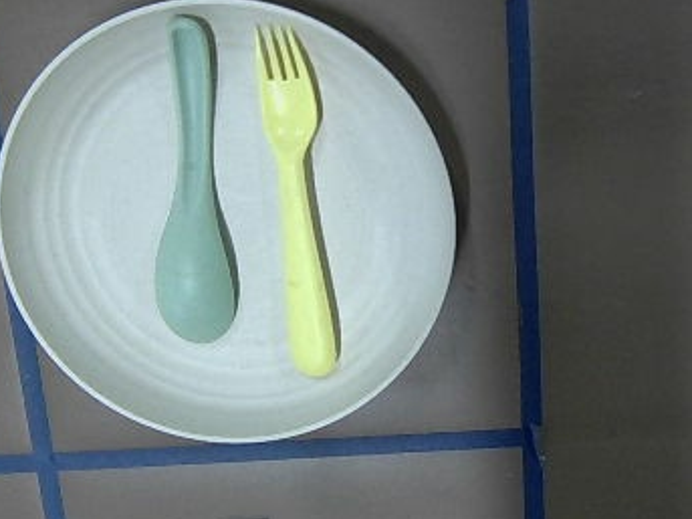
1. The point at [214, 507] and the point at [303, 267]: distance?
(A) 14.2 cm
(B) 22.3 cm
(A) 14.2 cm
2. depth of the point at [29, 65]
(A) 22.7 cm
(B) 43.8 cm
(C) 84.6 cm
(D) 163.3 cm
(B) 43.8 cm
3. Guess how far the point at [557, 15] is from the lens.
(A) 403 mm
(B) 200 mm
(A) 403 mm
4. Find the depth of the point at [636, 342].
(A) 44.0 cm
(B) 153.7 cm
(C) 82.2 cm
(A) 44.0 cm
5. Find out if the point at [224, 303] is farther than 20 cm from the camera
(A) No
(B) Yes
(B) Yes
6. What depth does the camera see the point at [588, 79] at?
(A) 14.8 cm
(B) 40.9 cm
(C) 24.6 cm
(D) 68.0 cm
(B) 40.9 cm
